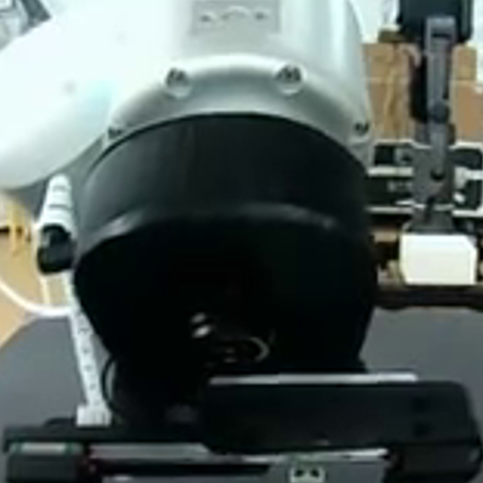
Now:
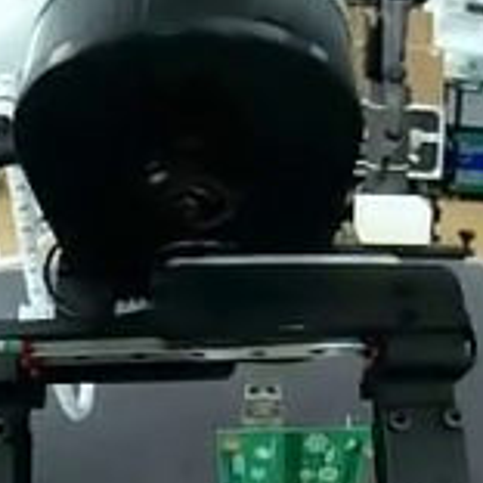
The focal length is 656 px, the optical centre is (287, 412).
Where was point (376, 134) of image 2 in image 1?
[421, 173]
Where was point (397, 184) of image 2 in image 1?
[443, 223]
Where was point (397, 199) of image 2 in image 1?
[443, 239]
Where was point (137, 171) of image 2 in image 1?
[183, 321]
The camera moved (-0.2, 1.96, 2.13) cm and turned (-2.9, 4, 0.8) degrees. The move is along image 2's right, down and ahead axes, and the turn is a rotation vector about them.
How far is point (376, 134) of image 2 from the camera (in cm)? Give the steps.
Same point in image 1: (421, 173)
Lens distortion: too large to triangulate
Depth by eye ≈ 240.0 cm
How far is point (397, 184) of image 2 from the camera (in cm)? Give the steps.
Same point in image 1: (443, 223)
Lens distortion: too large to triangulate
Depth by eye ≈ 252.7 cm
